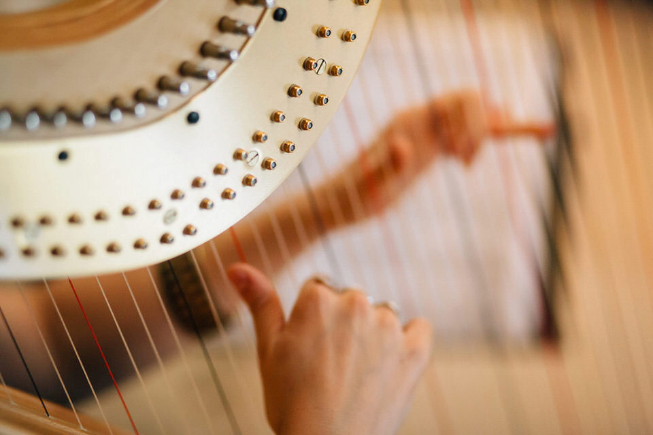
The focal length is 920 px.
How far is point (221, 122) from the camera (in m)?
0.540
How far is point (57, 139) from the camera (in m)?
0.495
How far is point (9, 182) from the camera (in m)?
0.495
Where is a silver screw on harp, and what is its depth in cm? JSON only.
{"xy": [235, 26], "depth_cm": 52.7}
